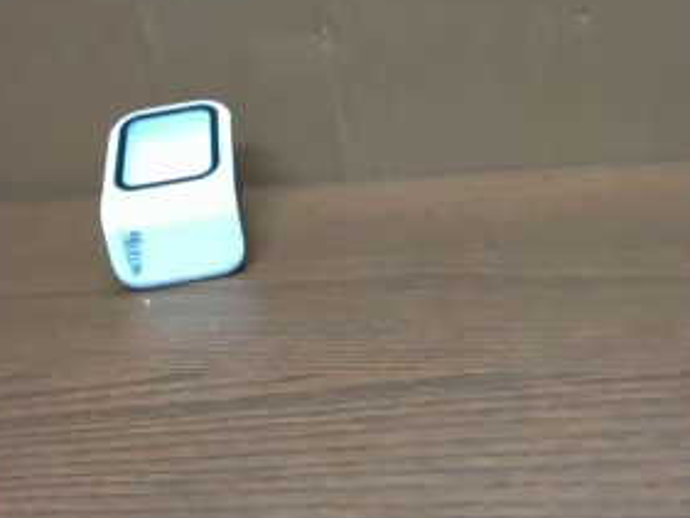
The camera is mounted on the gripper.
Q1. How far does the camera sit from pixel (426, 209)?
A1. 0.607 m.

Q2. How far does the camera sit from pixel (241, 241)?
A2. 0.553 m.

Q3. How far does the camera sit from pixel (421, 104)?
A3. 0.641 m.

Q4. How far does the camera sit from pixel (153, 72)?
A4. 0.677 m.

